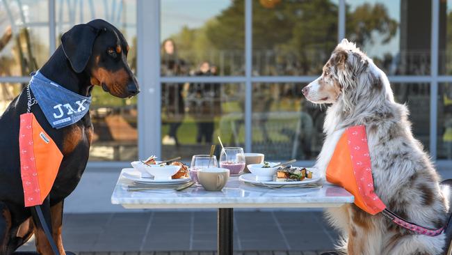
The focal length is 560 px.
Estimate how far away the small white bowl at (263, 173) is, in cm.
260.4
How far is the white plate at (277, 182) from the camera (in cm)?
257.2
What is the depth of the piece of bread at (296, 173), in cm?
260.7
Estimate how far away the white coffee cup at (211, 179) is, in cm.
245.5
